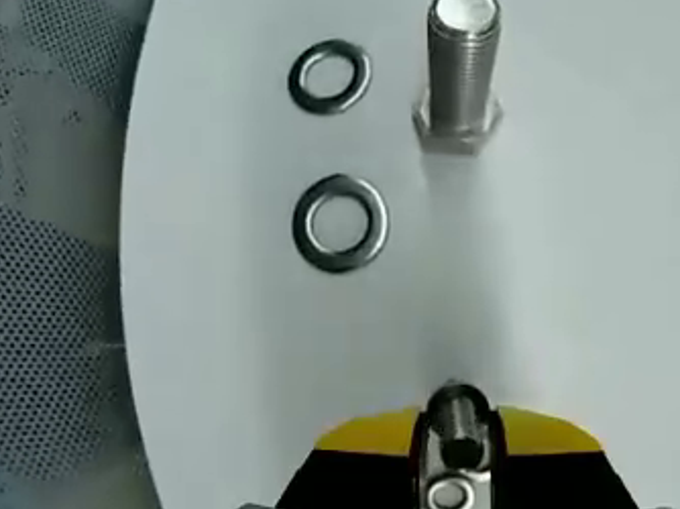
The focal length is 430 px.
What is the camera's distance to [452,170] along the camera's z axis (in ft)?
0.513

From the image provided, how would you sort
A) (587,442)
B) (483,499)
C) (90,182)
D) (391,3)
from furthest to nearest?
(90,182)
(391,3)
(483,499)
(587,442)

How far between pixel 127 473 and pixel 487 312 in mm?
194

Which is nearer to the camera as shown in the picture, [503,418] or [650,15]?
[503,418]

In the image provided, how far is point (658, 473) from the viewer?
0.393 ft

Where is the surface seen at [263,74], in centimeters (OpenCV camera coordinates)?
(-3.8, -8.0, 18.2)

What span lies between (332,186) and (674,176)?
0.461 ft

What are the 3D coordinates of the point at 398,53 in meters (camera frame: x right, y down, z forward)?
(0.022, -0.085, 0.169)

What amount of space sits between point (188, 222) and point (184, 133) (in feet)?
0.141

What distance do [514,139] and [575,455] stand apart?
0.119 meters

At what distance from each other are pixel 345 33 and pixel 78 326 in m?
0.193

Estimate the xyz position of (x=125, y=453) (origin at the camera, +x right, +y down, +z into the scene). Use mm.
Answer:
(-117, 101, 187)

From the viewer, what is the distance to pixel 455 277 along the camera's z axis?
0.150 m

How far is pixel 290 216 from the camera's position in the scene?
16.8 cm

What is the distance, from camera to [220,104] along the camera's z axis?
0.185m

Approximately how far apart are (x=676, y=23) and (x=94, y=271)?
32.7cm

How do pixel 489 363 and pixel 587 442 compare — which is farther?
pixel 489 363

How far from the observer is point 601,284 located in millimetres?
137

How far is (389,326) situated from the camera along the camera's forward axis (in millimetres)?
153

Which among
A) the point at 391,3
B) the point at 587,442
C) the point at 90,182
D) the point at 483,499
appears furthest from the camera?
the point at 90,182

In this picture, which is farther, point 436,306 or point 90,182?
point 90,182

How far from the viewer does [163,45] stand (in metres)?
0.201

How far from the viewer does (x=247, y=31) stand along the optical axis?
18.9 centimetres
